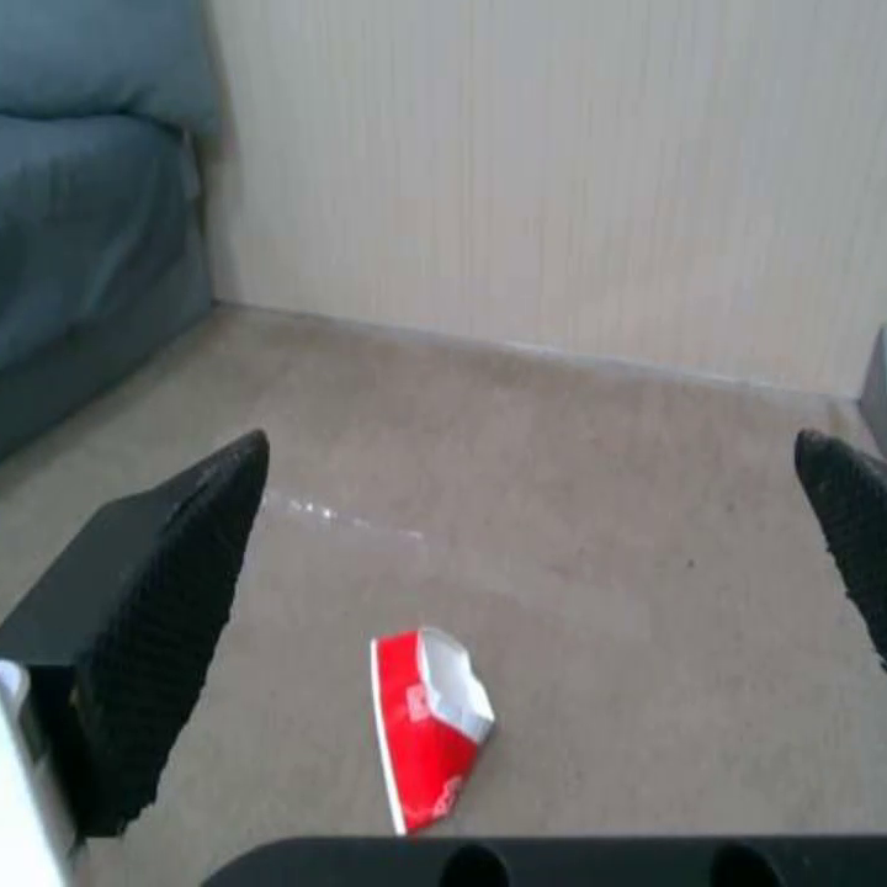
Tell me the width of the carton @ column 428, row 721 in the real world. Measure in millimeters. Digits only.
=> 106
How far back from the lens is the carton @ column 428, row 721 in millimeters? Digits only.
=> 537
